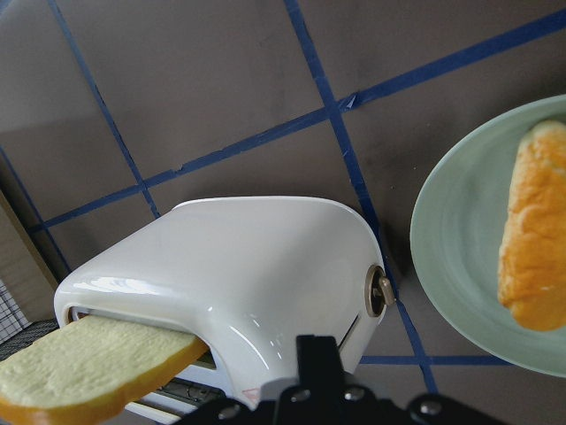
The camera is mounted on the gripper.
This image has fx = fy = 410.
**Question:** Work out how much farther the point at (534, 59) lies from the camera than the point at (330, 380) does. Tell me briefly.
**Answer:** Estimated 0.121 m.

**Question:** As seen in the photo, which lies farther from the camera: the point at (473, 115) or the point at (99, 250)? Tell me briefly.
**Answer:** The point at (99, 250) is further away.

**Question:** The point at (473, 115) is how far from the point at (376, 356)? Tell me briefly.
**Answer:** Around 0.244 m.

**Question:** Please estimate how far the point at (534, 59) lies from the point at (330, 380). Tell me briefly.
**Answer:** Roughly 0.230 m in a straight line.

